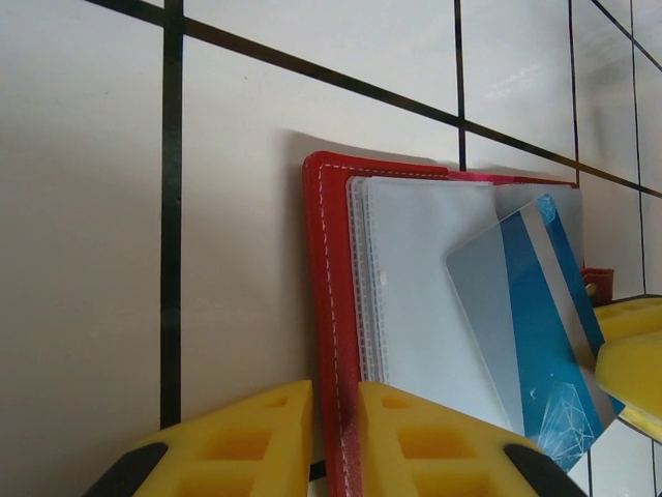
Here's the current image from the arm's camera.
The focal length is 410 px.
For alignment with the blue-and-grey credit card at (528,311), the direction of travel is right.
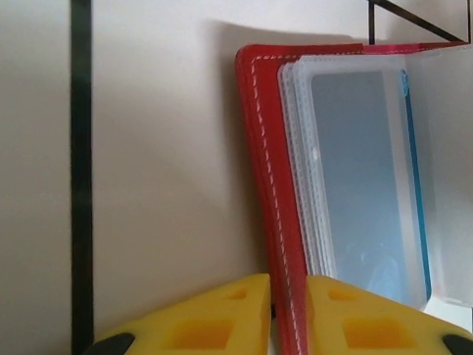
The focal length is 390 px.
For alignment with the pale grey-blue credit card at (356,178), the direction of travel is right.
